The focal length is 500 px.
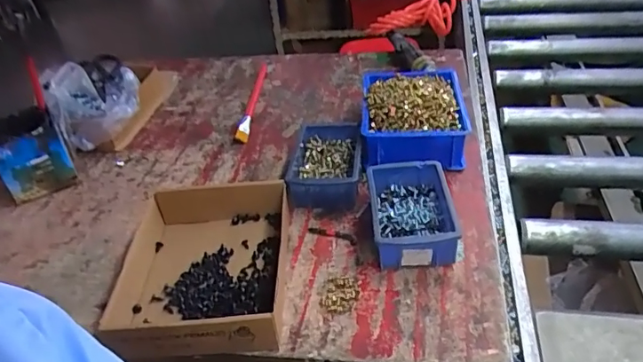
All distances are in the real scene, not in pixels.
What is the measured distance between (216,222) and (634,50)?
991 millimetres

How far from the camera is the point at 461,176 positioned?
27.84 inches

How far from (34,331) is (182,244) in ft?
1.454

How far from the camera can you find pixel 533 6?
4.475ft

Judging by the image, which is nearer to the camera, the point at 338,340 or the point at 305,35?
the point at 338,340

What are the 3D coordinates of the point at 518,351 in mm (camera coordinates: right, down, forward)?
(204, 177, 519)

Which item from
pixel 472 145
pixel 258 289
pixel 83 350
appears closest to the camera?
pixel 83 350

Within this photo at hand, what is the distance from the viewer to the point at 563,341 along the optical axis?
1.684 ft

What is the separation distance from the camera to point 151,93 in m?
0.943

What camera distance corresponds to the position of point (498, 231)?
0.648 metres

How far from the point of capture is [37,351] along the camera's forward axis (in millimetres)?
196

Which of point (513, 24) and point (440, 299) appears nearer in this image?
point (440, 299)

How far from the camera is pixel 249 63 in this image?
1.066 meters

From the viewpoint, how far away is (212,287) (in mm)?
572

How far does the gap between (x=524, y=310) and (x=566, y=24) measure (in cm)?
95.5

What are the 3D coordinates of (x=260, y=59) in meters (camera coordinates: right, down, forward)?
(-0.131, -0.263, 1.078)

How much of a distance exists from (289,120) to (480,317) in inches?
19.02

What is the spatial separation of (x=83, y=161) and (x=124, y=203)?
0.531ft

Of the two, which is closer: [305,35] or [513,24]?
[513,24]

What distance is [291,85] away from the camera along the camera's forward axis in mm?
1006

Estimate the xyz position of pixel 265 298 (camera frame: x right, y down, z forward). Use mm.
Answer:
(-63, 130, 555)

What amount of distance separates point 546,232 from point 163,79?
0.732 metres

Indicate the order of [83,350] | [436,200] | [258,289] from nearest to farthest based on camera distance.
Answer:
[83,350] < [258,289] < [436,200]
